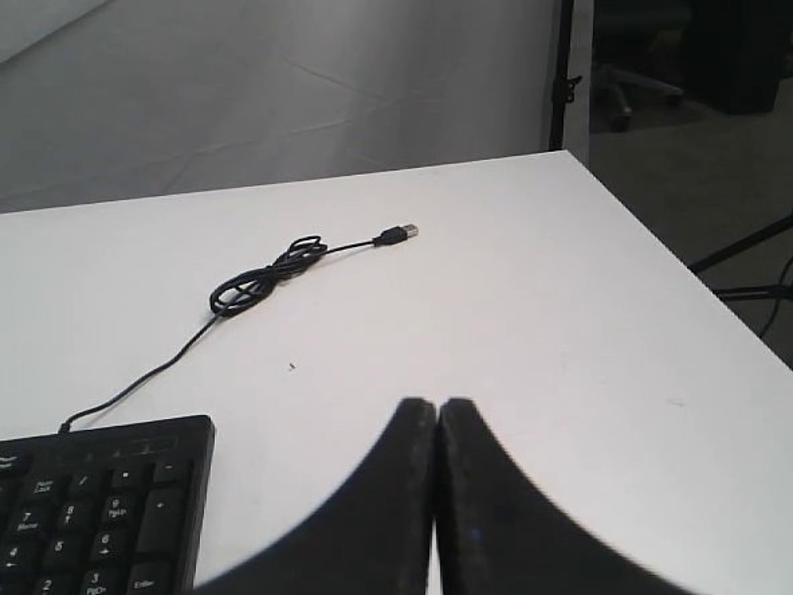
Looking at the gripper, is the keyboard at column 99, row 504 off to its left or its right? left
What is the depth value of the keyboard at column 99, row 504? ~283 mm
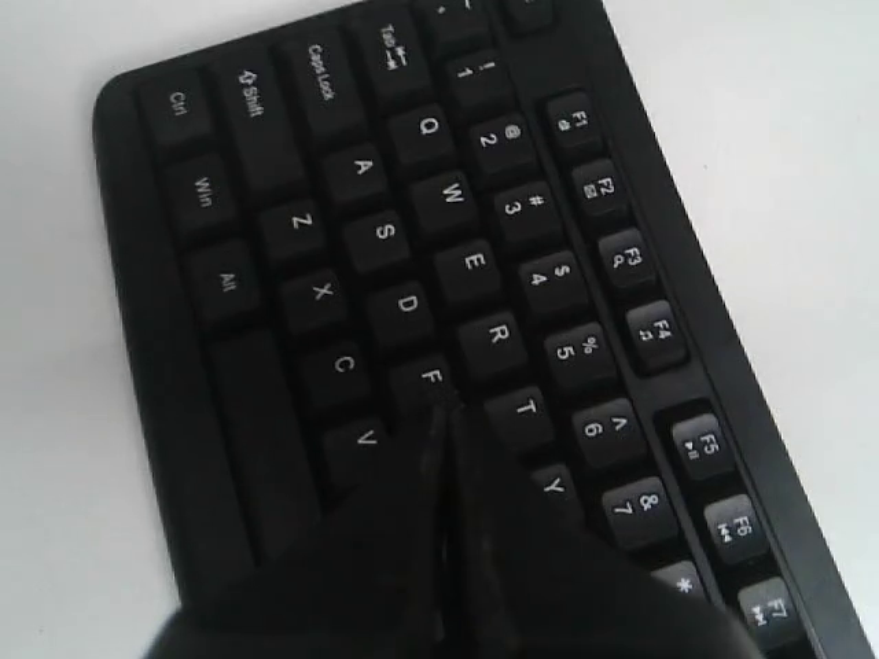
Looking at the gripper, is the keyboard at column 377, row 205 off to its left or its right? left
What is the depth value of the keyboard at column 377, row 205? ~171 mm
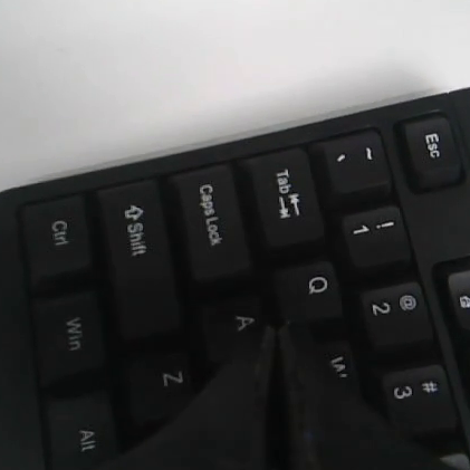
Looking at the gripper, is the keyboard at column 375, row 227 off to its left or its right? right
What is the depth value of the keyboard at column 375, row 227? ~134 mm
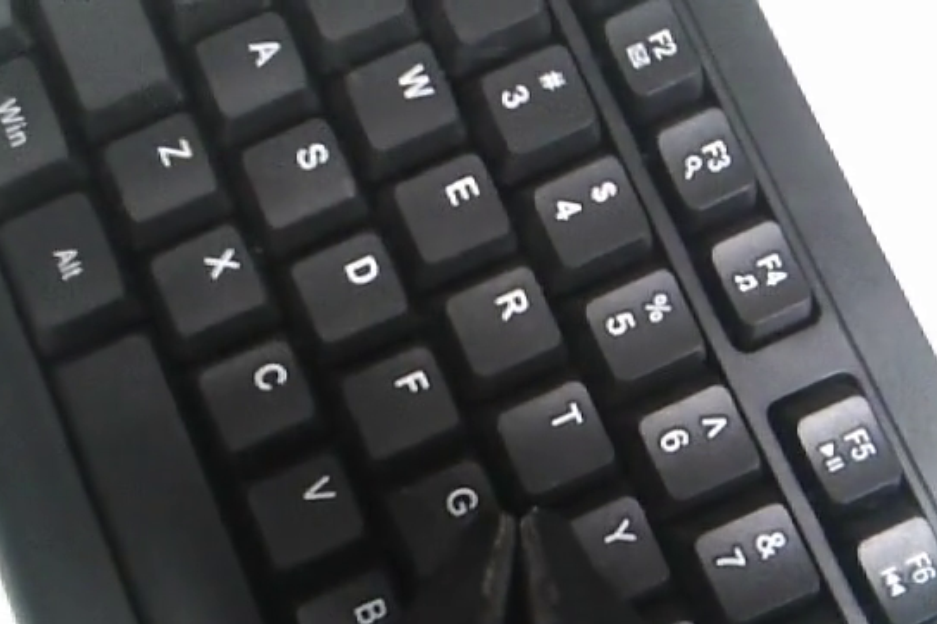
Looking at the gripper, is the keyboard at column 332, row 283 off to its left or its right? left
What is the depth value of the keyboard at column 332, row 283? ~129 mm
